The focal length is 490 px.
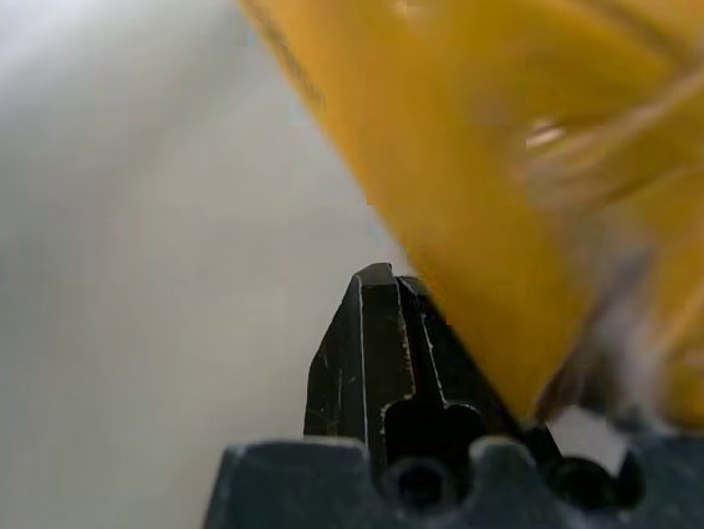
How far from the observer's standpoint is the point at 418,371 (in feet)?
0.22

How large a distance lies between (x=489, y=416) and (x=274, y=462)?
2.7 cm

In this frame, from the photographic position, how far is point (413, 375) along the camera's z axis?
0.07 m

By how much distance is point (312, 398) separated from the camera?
71 mm

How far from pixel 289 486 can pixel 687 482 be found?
0.04 meters

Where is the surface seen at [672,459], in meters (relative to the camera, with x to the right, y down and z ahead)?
(0.038, 0.023, 0.057)

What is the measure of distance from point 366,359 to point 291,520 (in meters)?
0.02

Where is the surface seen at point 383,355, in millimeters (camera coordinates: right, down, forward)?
(4, 13, 69)

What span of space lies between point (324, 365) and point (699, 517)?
1.90 inches

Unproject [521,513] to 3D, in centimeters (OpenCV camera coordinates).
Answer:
(1.9, 2.7, 5.3)

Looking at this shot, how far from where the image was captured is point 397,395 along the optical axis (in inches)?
2.50

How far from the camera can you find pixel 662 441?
0.195 ft

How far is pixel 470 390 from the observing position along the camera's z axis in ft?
0.21

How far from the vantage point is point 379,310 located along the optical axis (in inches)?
2.99

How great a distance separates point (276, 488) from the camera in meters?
0.06

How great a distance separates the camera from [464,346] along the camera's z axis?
2.84 inches
